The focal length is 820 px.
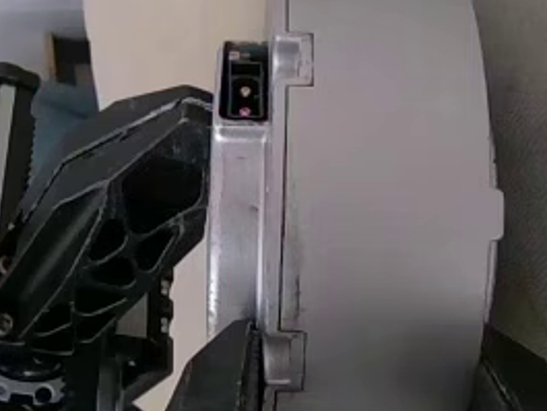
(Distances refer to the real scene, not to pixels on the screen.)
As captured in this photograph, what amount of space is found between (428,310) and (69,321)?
0.298 feet

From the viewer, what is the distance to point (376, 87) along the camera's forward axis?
0.089m

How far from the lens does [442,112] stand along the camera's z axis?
0.282 ft

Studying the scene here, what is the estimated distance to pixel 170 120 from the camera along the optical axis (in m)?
0.120

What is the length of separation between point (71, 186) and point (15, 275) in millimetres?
29

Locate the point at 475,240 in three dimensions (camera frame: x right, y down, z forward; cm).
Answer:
(2.1, 0.4, 8.3)

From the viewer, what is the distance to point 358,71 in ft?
0.297

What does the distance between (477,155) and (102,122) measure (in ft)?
0.225

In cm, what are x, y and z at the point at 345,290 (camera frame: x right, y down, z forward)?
(0.8, 0.9, 8.5)

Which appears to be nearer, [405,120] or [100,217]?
[405,120]

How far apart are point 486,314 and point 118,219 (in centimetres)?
6.8

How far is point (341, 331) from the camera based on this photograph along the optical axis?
0.085 meters

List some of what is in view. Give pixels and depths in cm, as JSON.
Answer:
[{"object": "motor housing", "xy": [378, 228], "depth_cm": 8.4}]

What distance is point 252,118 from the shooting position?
96 mm

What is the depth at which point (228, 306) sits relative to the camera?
94 millimetres

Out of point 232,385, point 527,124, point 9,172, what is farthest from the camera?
point 9,172

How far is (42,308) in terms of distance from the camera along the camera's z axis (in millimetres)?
148

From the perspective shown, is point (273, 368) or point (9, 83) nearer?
point (273, 368)
